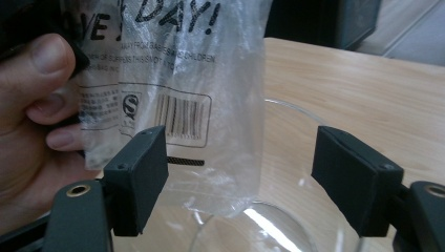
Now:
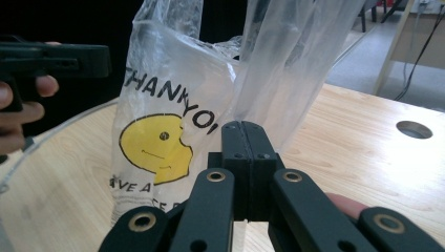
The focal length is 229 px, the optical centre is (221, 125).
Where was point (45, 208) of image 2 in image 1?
hidden
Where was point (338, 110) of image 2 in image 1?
[432, 96]
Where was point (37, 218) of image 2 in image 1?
hidden
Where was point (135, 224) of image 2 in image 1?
on the gripper
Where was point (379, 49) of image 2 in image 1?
out of view
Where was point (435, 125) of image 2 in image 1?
out of view
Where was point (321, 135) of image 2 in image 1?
[410, 129]
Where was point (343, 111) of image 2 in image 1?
[440, 97]
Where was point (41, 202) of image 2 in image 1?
hidden
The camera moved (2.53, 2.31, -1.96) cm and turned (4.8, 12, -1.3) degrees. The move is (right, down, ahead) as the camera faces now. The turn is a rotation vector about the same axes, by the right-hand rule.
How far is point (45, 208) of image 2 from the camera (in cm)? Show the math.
In image 1: hidden, so can't triangulate
Depth by eye ≈ 31.1 cm
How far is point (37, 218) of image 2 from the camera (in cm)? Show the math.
In image 1: hidden, so can't triangulate
Depth by eye ≈ 29.9 cm
